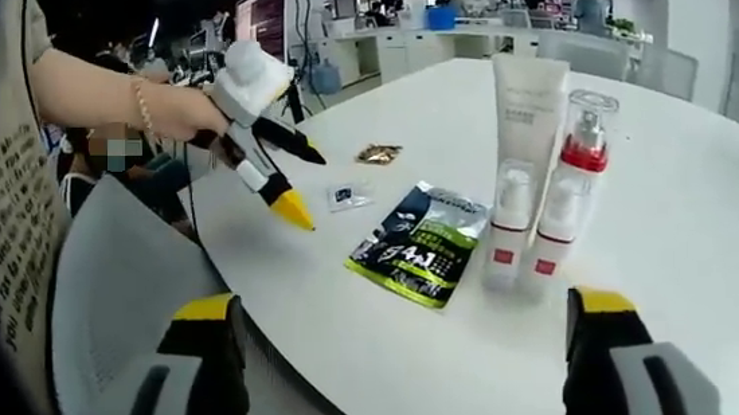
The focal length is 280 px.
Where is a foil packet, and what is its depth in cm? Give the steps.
Pixel: (375, 156)
Endpoints: (359, 153), (397, 155)
Span in pixels = √((397 − 359)² + (155 − 153)²) = 38 px
True span ≈ 6.7 cm
Depth = focal length × true span / span in pixels = 280 × 6.7 / 38 = 49.4 cm
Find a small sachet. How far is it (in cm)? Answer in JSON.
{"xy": [347, 198], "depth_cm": 38.0}
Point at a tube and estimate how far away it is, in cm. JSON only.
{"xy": [527, 125], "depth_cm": 20.4}
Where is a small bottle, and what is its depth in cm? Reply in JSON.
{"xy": [507, 227], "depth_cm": 18.6}
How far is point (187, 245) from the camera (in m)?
0.29
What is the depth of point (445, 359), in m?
0.18
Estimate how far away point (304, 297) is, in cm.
24.4
